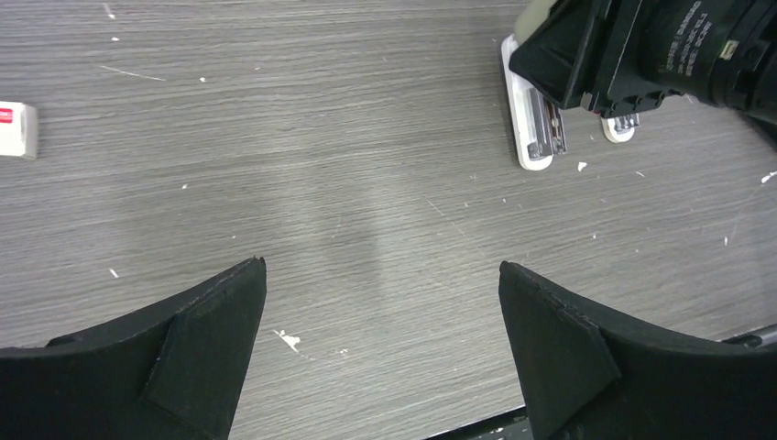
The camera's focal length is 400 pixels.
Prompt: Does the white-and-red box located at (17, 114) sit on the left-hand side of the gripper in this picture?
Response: Yes

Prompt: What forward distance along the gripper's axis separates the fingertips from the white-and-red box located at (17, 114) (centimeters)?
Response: 10.9 centimeters

